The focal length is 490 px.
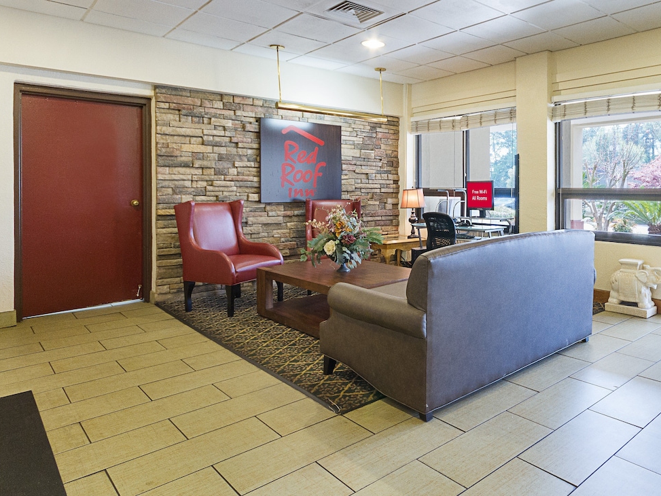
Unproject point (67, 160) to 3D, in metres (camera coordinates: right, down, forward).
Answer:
(-2.42, -0.81, 4.53)

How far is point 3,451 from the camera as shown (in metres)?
2.19

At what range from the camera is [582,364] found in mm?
3225

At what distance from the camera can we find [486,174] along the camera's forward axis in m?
6.20

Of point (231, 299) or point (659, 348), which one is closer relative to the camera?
point (659, 348)

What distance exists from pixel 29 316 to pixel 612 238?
5.64m

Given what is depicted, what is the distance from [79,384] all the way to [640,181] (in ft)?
16.6

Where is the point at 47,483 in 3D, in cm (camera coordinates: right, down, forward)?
(-112, 93, 196)

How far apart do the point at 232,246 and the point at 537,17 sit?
352cm

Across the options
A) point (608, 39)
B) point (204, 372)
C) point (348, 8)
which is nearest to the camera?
point (204, 372)

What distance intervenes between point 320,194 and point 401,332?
387 centimetres

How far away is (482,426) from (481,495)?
0.58 metres

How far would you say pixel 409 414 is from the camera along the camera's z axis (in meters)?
2.54

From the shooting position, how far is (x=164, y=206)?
16.3 feet

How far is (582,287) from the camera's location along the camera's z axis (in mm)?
3405

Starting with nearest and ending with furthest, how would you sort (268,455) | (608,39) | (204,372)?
1. (268,455)
2. (204,372)
3. (608,39)

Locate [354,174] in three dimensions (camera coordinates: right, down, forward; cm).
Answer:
(31, -96, 647)

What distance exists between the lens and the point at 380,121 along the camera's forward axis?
6.15 metres

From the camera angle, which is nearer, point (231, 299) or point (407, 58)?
point (231, 299)

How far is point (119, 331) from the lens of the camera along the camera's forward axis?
404cm

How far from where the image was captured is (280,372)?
3147mm

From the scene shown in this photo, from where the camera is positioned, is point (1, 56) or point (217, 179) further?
point (217, 179)

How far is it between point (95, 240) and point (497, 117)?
4.62 metres
